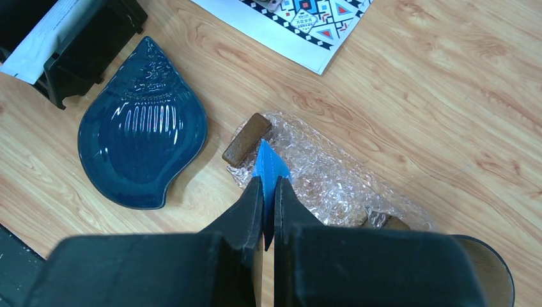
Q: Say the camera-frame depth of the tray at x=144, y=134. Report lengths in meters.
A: The camera is 0.346m from the tray at x=144, y=134.
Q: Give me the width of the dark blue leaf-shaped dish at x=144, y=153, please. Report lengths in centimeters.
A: Something like 14.6cm.
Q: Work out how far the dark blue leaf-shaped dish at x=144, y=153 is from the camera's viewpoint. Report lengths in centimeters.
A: Approximately 34.2cm.
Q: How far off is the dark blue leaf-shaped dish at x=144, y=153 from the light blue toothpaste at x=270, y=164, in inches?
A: ~10.7in
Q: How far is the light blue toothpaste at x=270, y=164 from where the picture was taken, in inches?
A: Its depth is about 4.7in.
